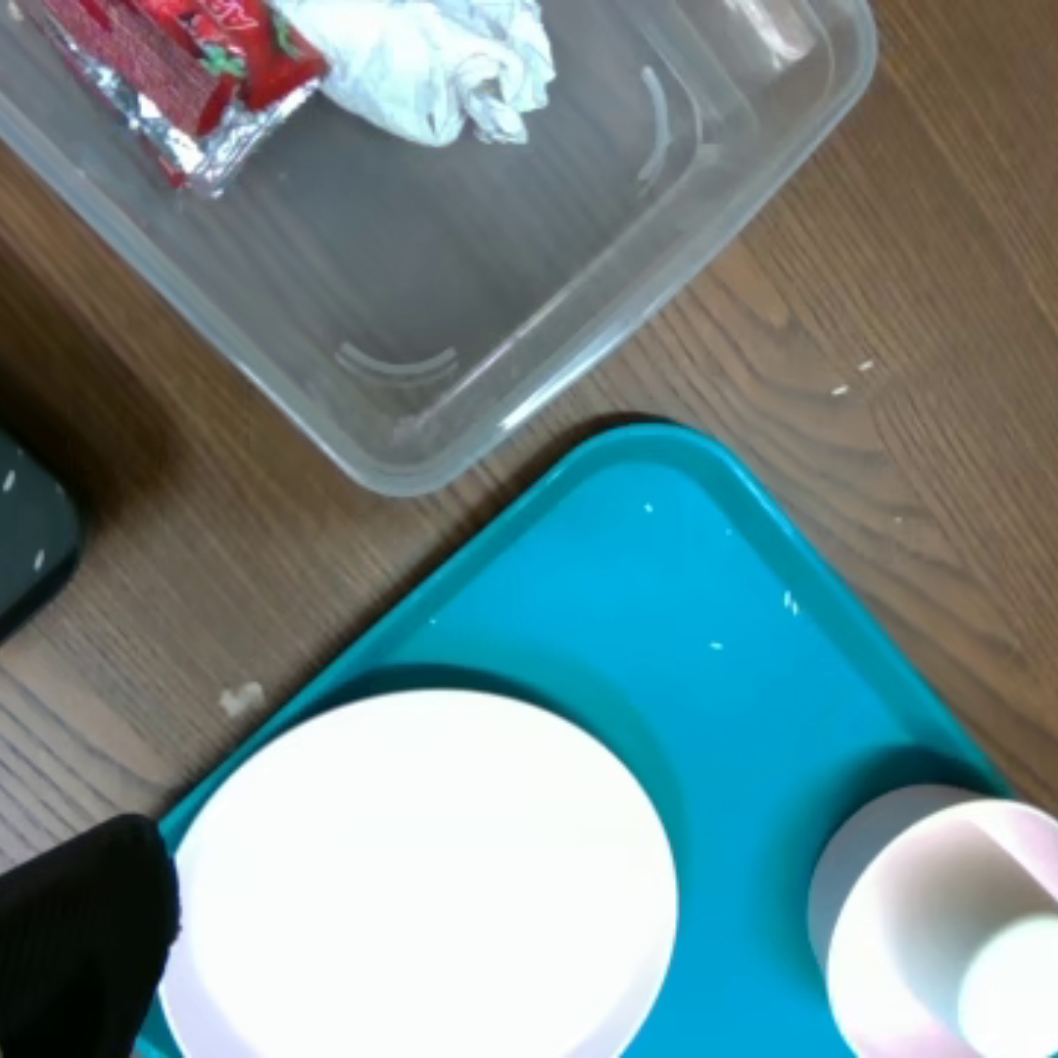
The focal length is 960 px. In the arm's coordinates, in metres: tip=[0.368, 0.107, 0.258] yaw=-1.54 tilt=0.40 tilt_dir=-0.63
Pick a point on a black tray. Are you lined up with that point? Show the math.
Black tray: at (4, 533)
Going straight down, the gripper lands at: (445, 525)
Offset right in the picture: about -0.142 m
Offset up in the picture: about 0.001 m
Picture right, in the arm's axes = (cos(yaw), sin(yaw)) = (cos(-1.54), sin(-1.54)) = (0.031, -1.000)
Picture up, in the arm's axes = (-sin(yaw), cos(yaw)) = (1.000, 0.031)
Move = offset right * picture right + offset up * picture up = -0.142 * (0.031, -1.000) + 0.001 * (1.000, 0.031) = (-0.003, 0.142) m
Target = tip + move = (0.368, 0.107) + (-0.003, 0.142) = (0.365, 0.249) m
Length of the move = sqrt((-0.003)^2 + 0.142^2) = 0.142 m
Lined up (within 0.02 m)? 0.142 >= 0.02, so no
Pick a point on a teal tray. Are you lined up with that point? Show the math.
Teal tray: at (639, 603)
Going straight down, the gripper lands at: (445, 525)
Offset right in the picture: about 0.072 m
Offset up in the picture: about -0.031 m
Picture right, in the arm's axes = (cos(yaw), sin(yaw)) = (cos(-1.54), sin(-1.54)) = (0.031, -1.000)
Picture up, in the arm's axes = (-sin(yaw), cos(yaw)) = (1.000, 0.031)
Move = offset right * picture right + offset up * picture up = 0.072 * (0.031, -1.000) + (-0.031) * (1.000, 0.031) = (-0.029, -0.073) m
Target = tip + move = (0.368, 0.107) + (-0.029, -0.073) = (0.339, 0.034) m
Length of the move = sqrt((-0.029)^2 + (-0.073)^2) = 0.079 m
Lined up (within 0.02 m)? 0.079 >= 0.02, so no
